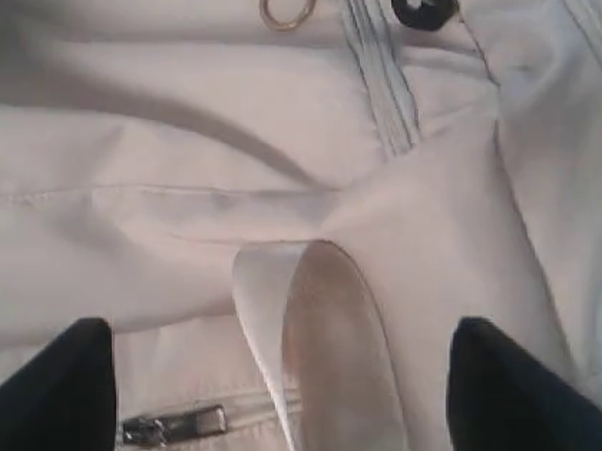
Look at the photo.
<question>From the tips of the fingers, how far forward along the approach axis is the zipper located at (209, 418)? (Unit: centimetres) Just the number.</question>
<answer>12.1</answer>
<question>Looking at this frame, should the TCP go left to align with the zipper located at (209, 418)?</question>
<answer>yes</answer>
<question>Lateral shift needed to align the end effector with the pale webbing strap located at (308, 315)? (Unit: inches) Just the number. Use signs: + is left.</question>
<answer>-0.5</answer>
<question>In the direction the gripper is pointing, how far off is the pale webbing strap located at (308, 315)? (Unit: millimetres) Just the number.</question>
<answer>142</answer>
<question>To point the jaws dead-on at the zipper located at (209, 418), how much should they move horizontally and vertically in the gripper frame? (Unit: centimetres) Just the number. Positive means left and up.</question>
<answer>[2.6, -10.9]</answer>
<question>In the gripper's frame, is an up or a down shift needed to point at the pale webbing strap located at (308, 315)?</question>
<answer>down</answer>
